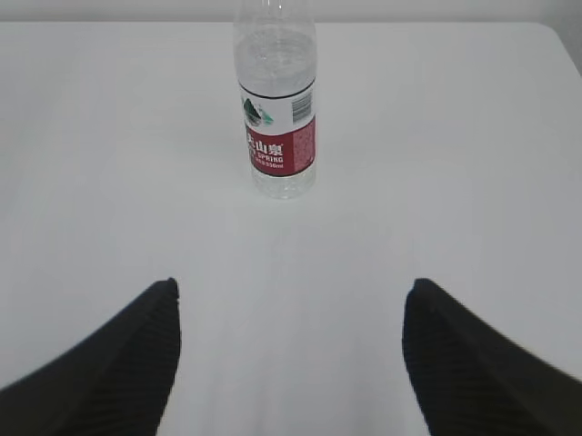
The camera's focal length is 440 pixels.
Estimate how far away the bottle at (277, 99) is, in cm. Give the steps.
Actual span ≈ 5.8 cm
Edge pixels: (241, 99), (314, 99)
Span in the image = 314 − 241 = 73 px
Distance from the camera = focal length × actual span / span in the image = 440 × 5.8 / 73 = 35.0 cm
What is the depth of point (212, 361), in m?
0.33
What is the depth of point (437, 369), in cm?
9.6
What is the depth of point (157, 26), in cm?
61.6
